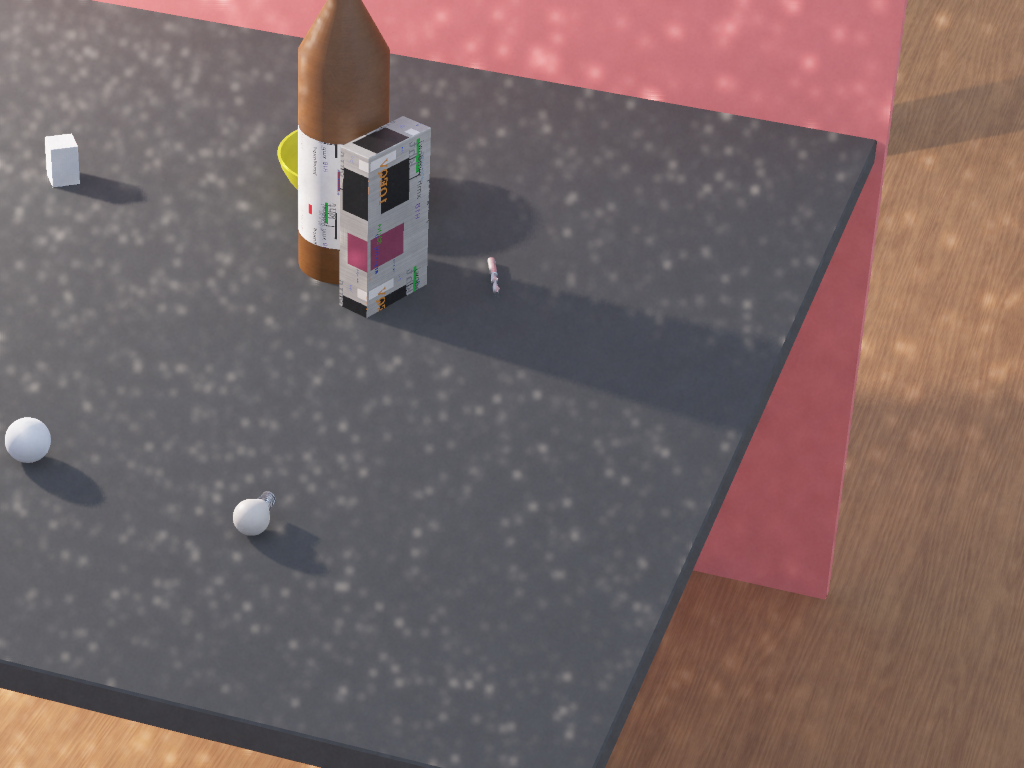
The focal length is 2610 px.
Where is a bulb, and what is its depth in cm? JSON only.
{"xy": [254, 514], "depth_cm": 220.3}
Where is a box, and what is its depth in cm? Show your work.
Position in the image: (384, 215)
Edges: (384, 307), (385, 125)
Apparent size = √((385 − 384)² + (307 − 125)²) = 182 px
Actual size ≈ 18.2 cm
Distance = focal length × actual size ÷ apparent size = 2610 × 18.2 ÷ 182 = 261.0 cm
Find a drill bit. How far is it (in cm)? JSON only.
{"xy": [493, 275], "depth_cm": 259.7}
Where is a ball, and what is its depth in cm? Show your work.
Position in the image: (27, 440)
Edges: (28, 417), (28, 462)
Apparent size = 462 − 417 = 45 px
Actual size ≈ 3.9 cm
Distance = focal length × actual size ÷ apparent size = 2610 × 3.9 ÷ 45 = 226.2 cm
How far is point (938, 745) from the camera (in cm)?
300.8
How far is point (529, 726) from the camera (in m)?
2.026
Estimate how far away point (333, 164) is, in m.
2.510
